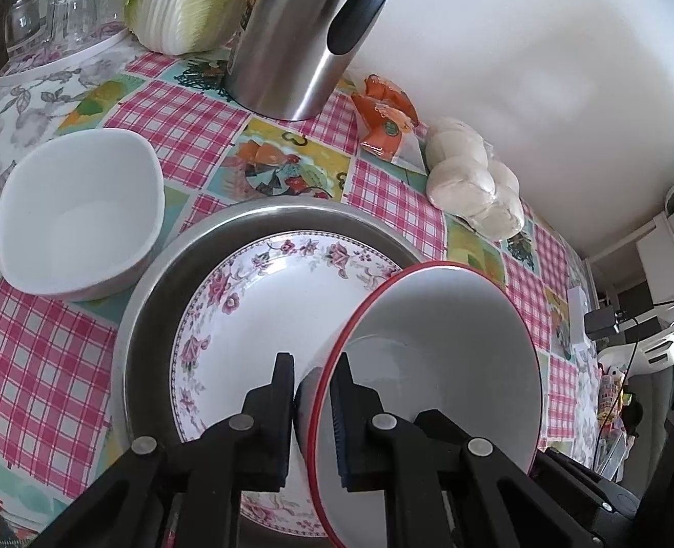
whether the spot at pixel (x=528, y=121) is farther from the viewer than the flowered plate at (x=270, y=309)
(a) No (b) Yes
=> b
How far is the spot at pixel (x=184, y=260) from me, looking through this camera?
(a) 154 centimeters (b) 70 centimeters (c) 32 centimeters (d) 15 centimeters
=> d
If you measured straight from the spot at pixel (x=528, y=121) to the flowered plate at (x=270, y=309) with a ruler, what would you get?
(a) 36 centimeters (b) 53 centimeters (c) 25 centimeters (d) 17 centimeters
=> b
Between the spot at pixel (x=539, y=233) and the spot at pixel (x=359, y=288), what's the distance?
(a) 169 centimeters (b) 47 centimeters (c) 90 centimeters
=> b
